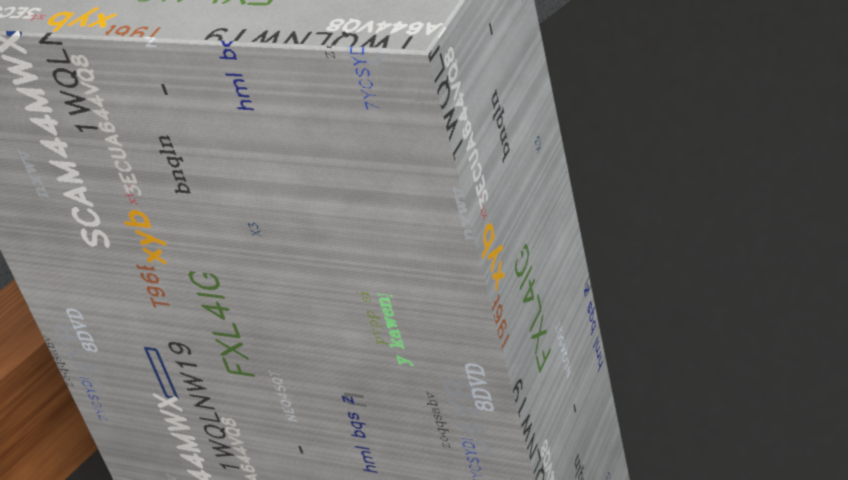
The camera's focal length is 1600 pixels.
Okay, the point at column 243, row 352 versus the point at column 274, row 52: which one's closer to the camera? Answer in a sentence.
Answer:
Between the point at column 243, row 352 and the point at column 274, row 52, the lens is nearest to the point at column 274, row 52.
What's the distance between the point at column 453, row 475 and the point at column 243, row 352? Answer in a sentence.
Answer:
The real-world distance between the point at column 453, row 475 and the point at column 243, row 352 is approximately 6.8 cm.
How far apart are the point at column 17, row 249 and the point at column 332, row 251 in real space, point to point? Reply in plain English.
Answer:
Straight-line distance, the point at column 17, row 249 to the point at column 332, row 251: 10.7 cm.
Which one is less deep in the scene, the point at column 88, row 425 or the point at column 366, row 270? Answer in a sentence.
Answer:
Checking the point at column 88, row 425 against the point at column 366, row 270, the one with less depth is the point at column 366, row 270.
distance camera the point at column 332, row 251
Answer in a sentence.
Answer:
In this image, the depth of the point at column 332, row 251 is roughly 40.5 cm.
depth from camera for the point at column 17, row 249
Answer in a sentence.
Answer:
Along the camera's viewing axis, the point at column 17, row 249 is 45.8 cm out.
